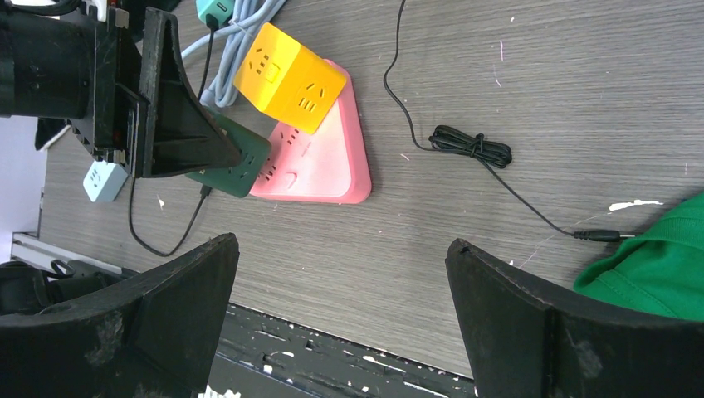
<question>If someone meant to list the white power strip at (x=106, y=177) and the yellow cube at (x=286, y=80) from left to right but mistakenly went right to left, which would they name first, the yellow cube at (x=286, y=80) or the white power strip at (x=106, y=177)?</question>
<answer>The yellow cube.</answer>
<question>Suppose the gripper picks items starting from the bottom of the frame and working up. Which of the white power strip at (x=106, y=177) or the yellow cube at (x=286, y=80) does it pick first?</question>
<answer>The white power strip.</answer>
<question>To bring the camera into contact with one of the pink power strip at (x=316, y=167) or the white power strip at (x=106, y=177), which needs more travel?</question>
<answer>The white power strip.</answer>
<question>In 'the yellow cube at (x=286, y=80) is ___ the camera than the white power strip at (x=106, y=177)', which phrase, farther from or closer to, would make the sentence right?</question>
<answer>Closer to.</answer>
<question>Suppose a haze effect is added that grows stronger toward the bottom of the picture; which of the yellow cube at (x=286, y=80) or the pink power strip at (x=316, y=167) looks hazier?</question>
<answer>The pink power strip.</answer>
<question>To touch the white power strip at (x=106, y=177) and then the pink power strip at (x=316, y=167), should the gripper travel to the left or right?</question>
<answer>Right.</answer>
